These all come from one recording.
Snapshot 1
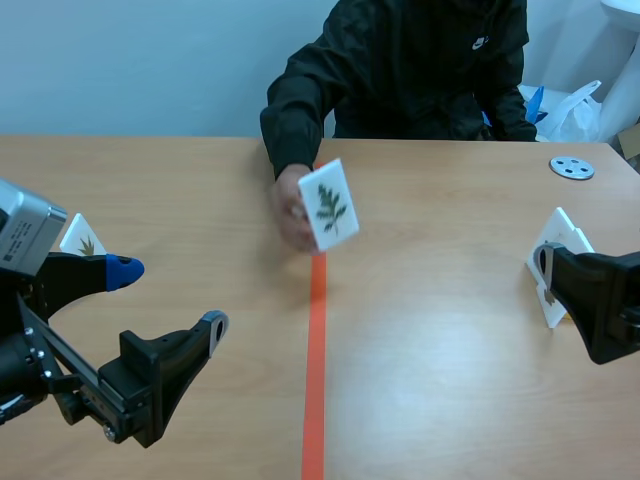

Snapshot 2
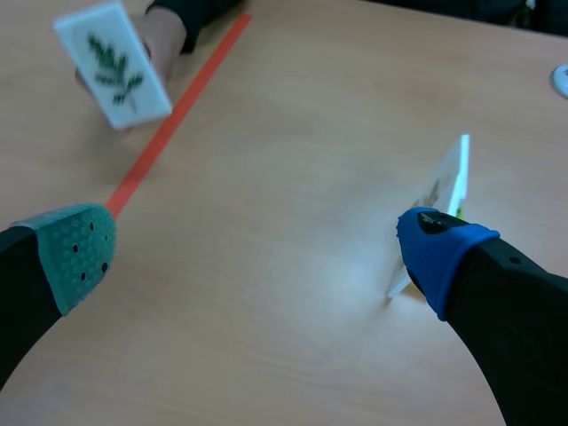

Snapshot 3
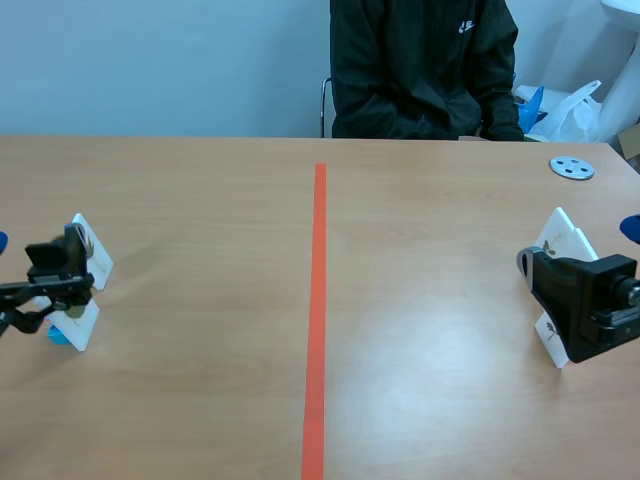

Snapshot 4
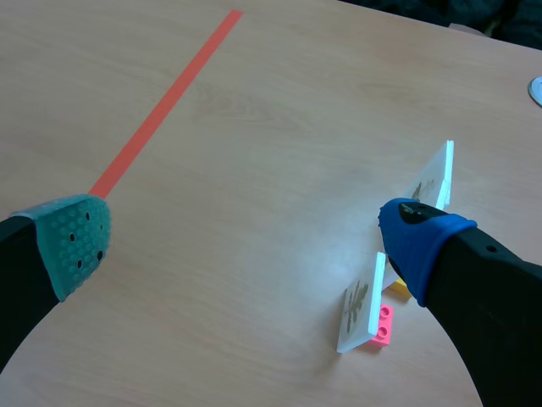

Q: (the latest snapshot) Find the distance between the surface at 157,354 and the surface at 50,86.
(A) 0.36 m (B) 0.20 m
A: A
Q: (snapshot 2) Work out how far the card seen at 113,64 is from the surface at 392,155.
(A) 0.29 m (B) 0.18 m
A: A
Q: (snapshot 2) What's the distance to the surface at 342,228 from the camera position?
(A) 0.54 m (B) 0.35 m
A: B
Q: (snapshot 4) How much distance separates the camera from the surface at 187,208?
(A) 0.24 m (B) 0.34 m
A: B
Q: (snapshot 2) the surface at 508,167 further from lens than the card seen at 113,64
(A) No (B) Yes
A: B
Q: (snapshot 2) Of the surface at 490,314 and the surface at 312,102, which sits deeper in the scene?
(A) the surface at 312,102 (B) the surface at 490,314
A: A
